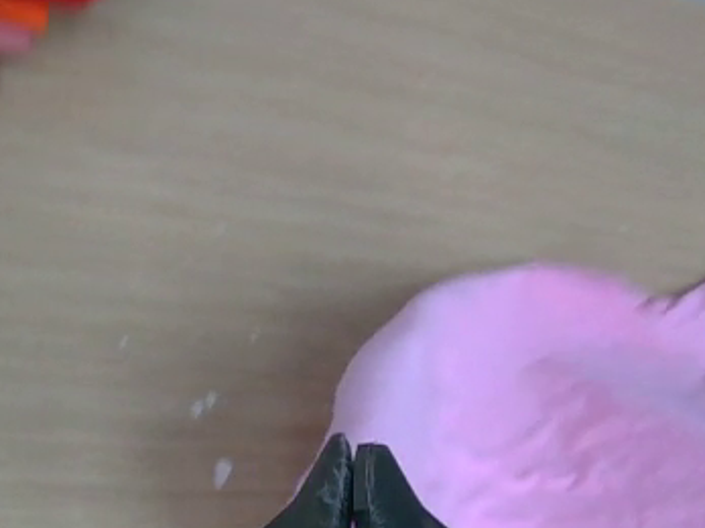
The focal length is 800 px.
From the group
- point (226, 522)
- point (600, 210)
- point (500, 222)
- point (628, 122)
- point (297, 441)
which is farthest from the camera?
point (628, 122)

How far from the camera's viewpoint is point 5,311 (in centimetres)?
45.9

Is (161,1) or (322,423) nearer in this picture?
(322,423)

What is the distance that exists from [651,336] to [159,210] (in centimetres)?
38.1

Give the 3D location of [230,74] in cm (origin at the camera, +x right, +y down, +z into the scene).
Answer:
(-8.3, -12.9, 56.6)

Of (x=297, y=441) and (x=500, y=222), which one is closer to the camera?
(x=297, y=441)

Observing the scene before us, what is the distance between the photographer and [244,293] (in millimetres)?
516

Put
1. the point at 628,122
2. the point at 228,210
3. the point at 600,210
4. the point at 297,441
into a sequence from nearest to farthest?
the point at 297,441
the point at 228,210
the point at 600,210
the point at 628,122

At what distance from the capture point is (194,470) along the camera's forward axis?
0.467 meters

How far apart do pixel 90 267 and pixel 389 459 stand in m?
0.399

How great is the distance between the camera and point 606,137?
26.76 inches

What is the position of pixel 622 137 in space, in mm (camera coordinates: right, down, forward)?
(230, -107, 687)

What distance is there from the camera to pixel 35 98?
509 mm

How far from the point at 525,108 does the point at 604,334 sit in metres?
0.193

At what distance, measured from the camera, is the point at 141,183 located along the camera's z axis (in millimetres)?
515

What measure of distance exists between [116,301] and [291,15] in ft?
0.830

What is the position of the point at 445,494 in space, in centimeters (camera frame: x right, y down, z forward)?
(6.3, 15.5, 52.3)

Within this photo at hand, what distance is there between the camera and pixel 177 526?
17.82 inches

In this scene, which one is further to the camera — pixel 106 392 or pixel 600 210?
pixel 600 210

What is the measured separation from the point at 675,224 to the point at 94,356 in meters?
0.483

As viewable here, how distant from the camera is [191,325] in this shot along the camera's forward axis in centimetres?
49.6

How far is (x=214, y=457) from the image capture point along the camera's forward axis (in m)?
0.473

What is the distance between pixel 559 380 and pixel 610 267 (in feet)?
0.404
